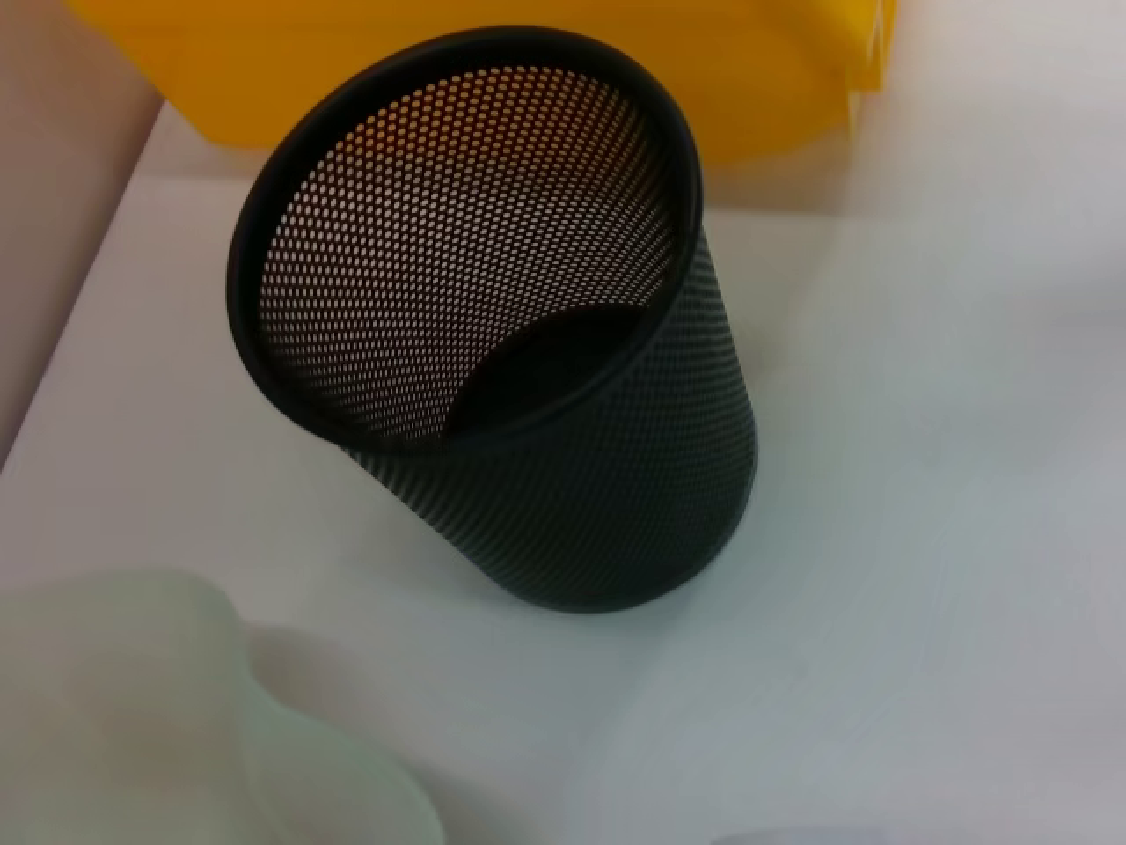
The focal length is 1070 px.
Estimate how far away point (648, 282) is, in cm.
26.0
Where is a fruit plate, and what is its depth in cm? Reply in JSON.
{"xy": [178, 729], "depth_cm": 24.3}
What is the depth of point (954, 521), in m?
0.236
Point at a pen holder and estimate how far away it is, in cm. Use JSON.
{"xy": [512, 337], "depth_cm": 27.8}
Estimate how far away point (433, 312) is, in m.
0.252
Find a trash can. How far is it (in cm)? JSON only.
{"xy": [530, 73], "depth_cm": 20.2}
